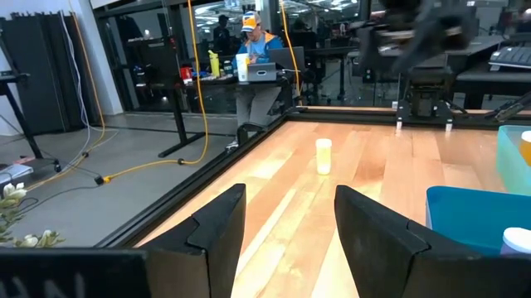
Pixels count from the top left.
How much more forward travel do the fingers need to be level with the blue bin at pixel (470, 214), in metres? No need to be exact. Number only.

0.16

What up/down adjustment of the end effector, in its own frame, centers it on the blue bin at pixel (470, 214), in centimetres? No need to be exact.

11 down

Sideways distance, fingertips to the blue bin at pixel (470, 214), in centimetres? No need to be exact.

21 to the right

